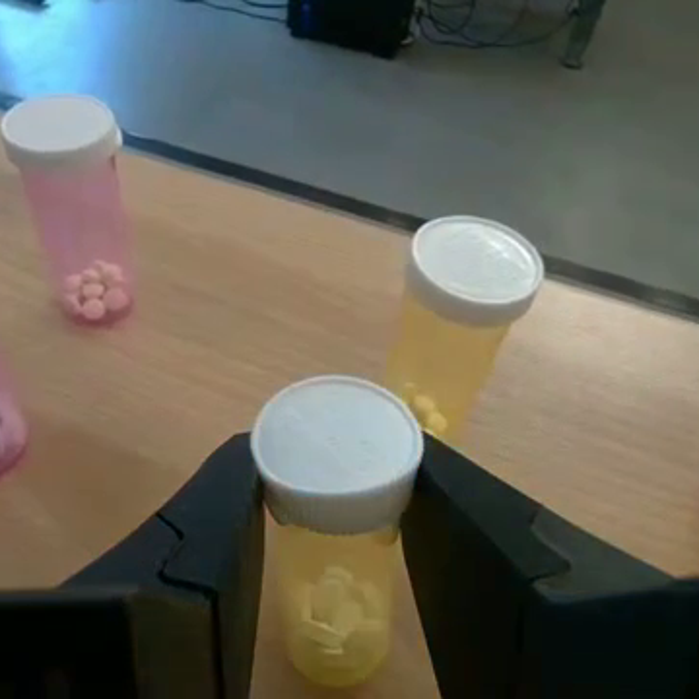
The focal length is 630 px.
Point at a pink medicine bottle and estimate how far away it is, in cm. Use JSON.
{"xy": [61, 133], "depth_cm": 14.6}
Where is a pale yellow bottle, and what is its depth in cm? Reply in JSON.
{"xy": [336, 433], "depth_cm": 9.3}
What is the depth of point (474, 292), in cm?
11.7
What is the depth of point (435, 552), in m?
0.082
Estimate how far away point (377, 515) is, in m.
0.089
